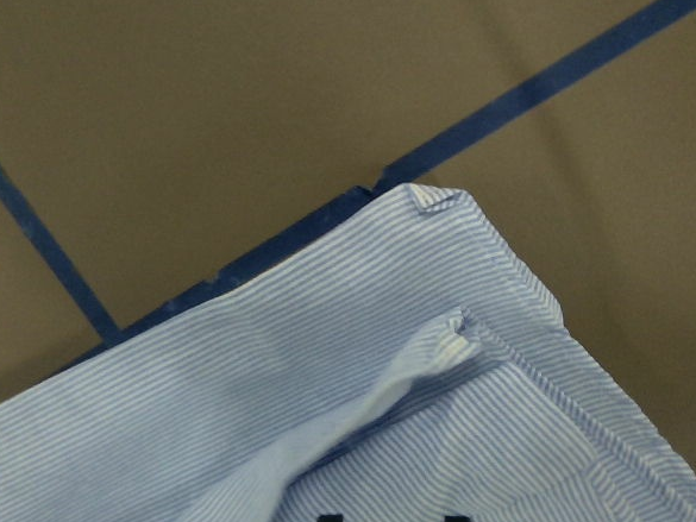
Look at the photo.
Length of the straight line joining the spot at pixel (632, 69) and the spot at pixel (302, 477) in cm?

Approx. 19.2 cm

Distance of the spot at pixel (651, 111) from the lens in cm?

Approx. 19.2 cm

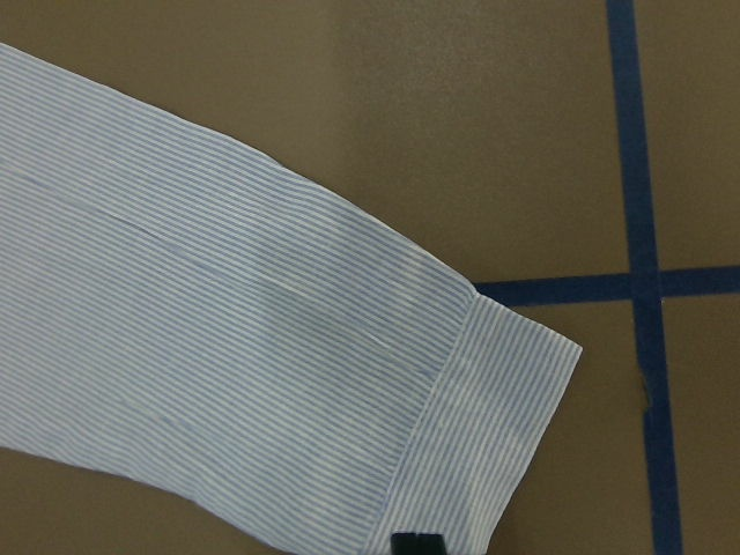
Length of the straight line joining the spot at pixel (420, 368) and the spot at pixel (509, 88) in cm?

Approx. 11.4 cm

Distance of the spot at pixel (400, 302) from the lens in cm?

Approx. 20.7 cm

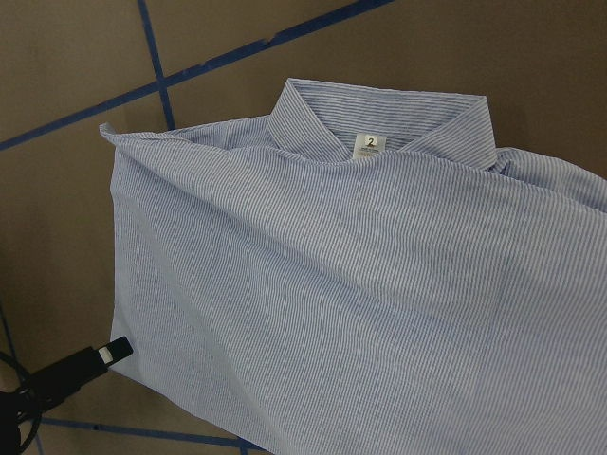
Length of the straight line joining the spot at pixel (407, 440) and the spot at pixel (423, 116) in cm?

Approx. 26.5 cm

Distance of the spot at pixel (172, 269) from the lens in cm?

Approx. 45.2 cm

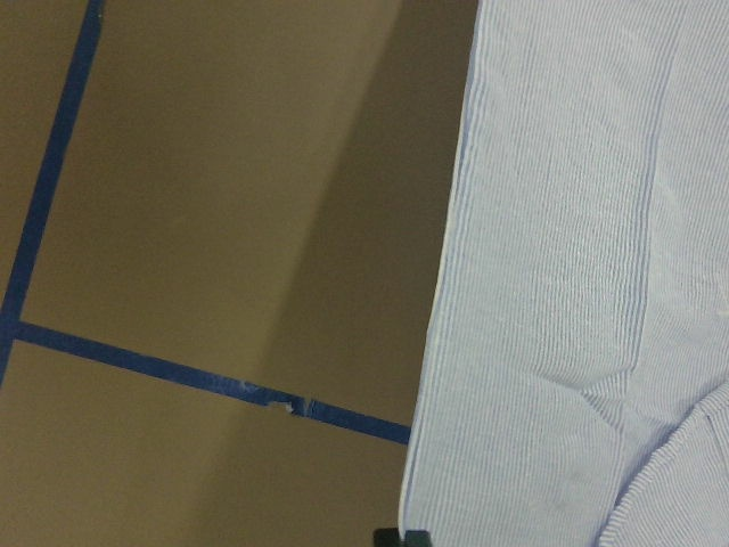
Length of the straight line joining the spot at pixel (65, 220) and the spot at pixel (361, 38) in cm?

Approx. 17.5 cm

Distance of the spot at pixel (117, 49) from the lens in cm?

Approx. 26.3 cm

